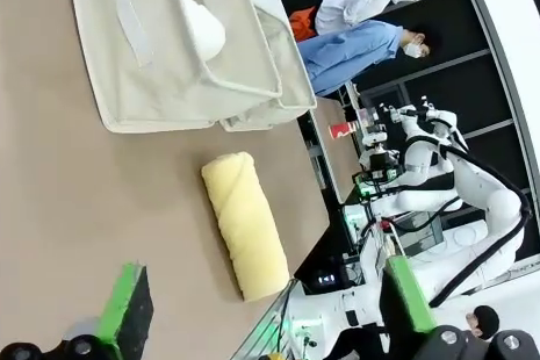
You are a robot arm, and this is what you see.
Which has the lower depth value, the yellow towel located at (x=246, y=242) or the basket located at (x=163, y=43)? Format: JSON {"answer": "basket"}
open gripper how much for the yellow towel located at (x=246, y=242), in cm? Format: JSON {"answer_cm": 7.8}
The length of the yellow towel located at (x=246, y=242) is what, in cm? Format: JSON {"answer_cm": 21.0}
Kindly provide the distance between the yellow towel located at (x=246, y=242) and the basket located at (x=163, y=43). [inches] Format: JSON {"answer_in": 11.9}
